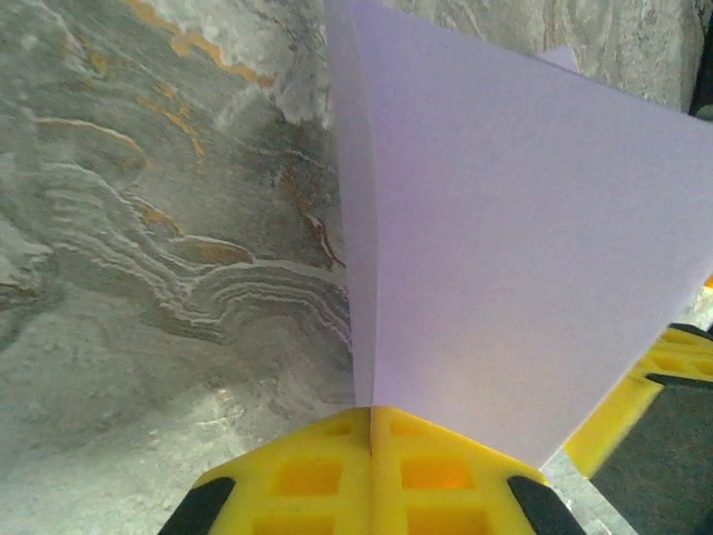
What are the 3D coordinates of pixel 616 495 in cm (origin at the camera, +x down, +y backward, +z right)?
(6.5, -12.4, 7.3)

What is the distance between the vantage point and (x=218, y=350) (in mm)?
96

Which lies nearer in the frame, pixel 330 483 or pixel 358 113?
pixel 330 483

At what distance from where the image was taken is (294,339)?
10.8 cm

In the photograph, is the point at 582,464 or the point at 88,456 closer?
the point at 88,456

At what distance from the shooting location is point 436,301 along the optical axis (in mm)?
100

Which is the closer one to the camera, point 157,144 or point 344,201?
point 157,144

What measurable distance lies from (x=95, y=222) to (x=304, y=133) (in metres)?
0.045

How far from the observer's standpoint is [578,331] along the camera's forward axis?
0.100m

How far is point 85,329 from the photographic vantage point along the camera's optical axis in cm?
7.9

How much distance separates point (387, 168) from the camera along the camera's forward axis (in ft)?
0.308

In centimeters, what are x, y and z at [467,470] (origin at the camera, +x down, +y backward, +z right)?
(3.1, -6.6, 1.6)

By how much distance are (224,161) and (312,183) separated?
0.021 m

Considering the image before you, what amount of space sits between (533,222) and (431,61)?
0.039 meters

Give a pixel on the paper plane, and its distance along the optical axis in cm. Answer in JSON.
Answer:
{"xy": [501, 256], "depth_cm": 9.6}

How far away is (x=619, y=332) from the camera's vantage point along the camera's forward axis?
100 mm

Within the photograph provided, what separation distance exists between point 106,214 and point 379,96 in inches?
2.24

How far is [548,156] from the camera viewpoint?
8.9 centimetres
